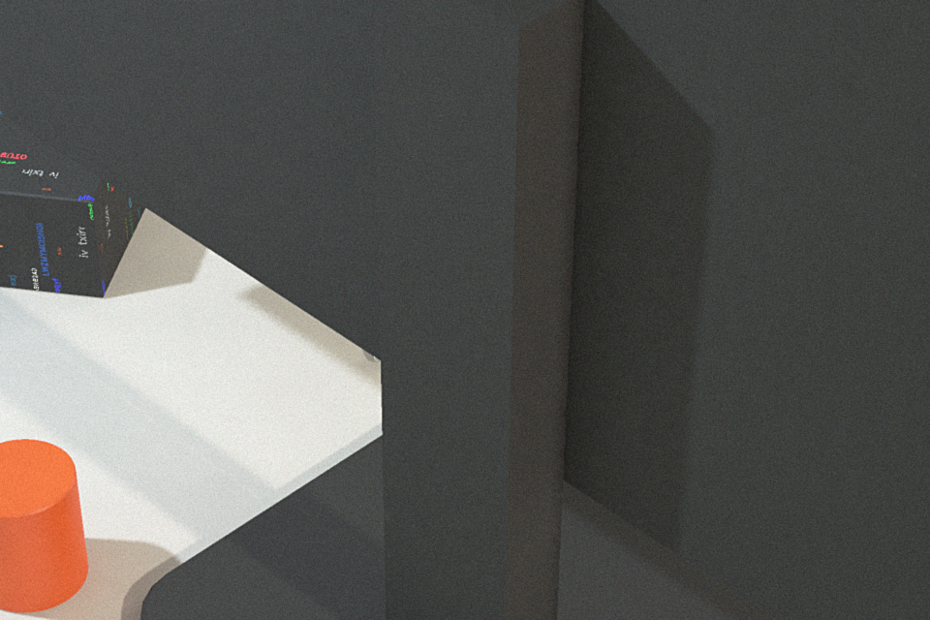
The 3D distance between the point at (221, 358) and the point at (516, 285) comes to 12.0 inches.
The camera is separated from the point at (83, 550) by 32.5 inches.
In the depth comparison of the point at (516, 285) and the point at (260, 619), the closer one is the point at (516, 285).
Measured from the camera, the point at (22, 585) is 31.9 inches away.
